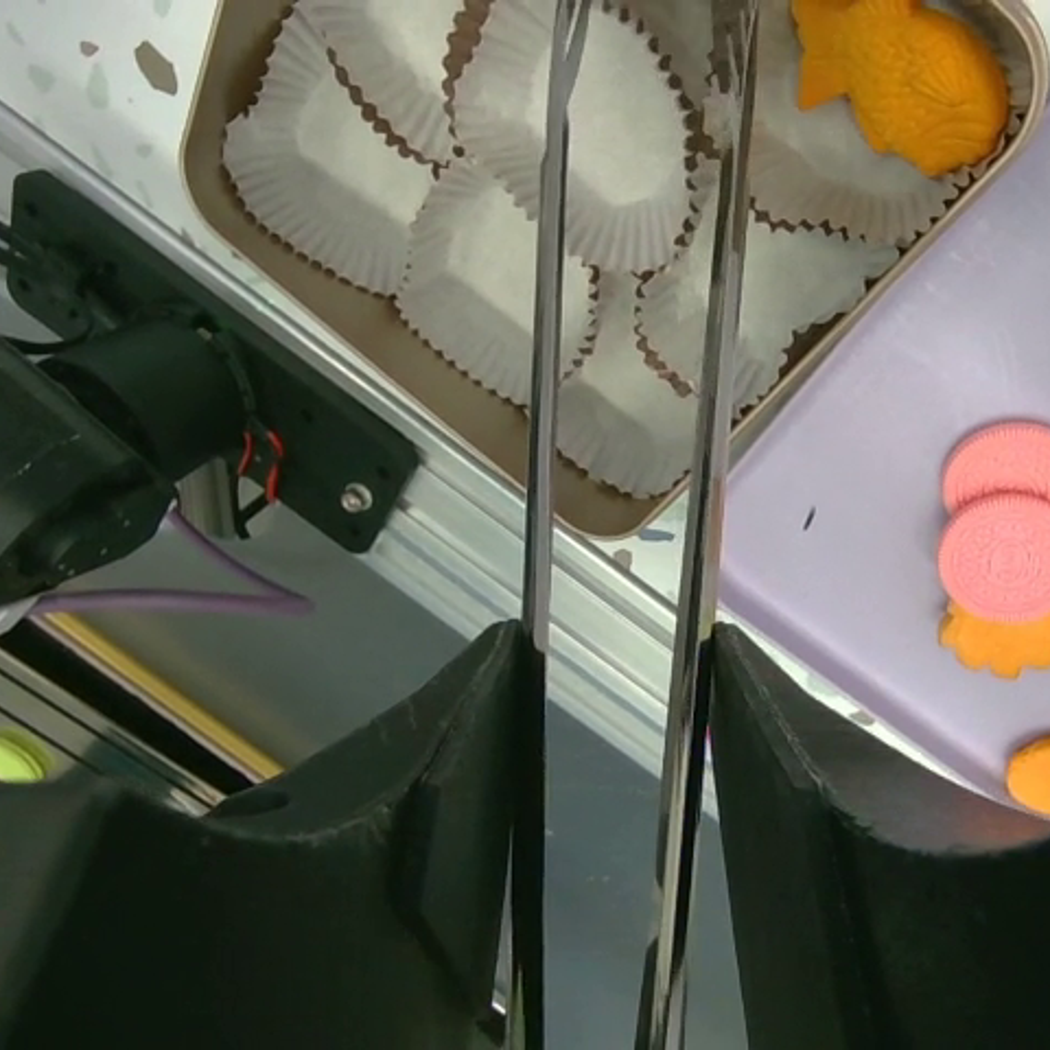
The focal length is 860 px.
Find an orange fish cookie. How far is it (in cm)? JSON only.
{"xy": [895, 77], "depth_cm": 21.7}
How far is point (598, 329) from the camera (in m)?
0.283
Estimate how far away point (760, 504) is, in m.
0.319
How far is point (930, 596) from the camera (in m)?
0.316
